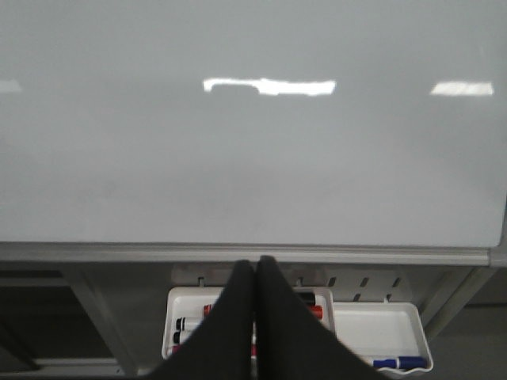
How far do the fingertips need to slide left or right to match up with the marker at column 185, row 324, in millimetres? 78 millimetres to the left
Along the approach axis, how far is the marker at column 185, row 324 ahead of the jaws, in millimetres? 263 millimetres
